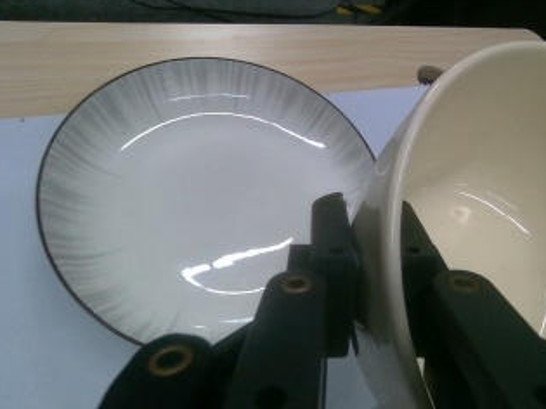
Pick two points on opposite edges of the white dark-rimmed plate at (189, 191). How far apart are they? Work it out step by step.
Physical size ≈ 17.1 cm
Opposite edges: (80, 299), (292, 80)
Apparent size = √((292 − 80)² + (299 − 80)²) = 305 px
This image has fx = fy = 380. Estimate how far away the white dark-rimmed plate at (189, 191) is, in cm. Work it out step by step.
Distance from the camera = focal length × physical size ÷ apparent size = 380 × 17.1 ÷ 305 = 21.3 cm
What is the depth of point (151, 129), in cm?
22.1
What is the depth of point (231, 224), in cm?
21.6
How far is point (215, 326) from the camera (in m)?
0.183
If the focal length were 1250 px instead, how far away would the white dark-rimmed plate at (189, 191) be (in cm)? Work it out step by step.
Distance from the camera = focal length × physical size ÷ apparent size = 1250 × 17.1 ÷ 305 = 70.1 cm
